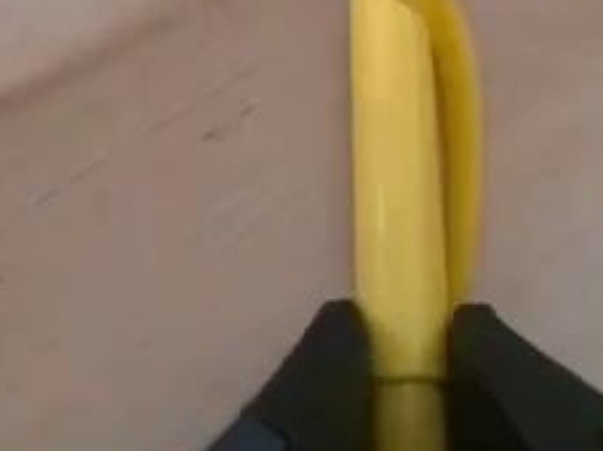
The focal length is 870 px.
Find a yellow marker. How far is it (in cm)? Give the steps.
Pixel: (412, 49)
Opposite edges: (358, 302), (457, 302)
Size in pixels = 457 - 358 = 99 px
True size ≈ 1.1 cm
Depth = focal length * true size / size in pixels = 870 * 1.1 / 99 = 9.7 cm
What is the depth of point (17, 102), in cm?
10.0
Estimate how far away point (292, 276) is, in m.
0.09
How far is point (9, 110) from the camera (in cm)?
9.9
